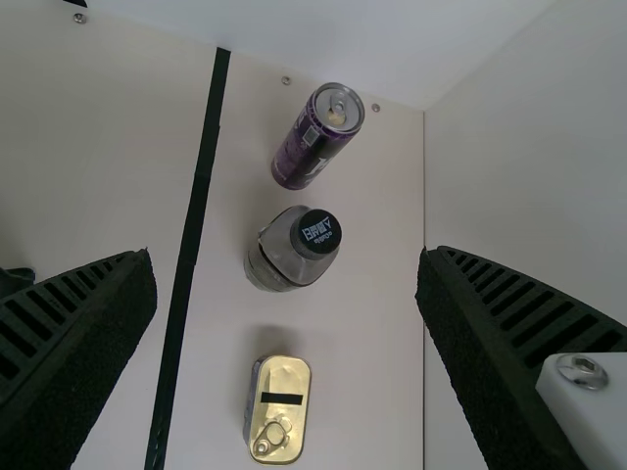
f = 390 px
the can seen at (329, 121) est. width (metres) = 0.052
distance from camera to the can seen at (329, 121) (metres) = 0.360
distance from camera to the shiny metal screw seen at (575, 367) (metres) = 0.058
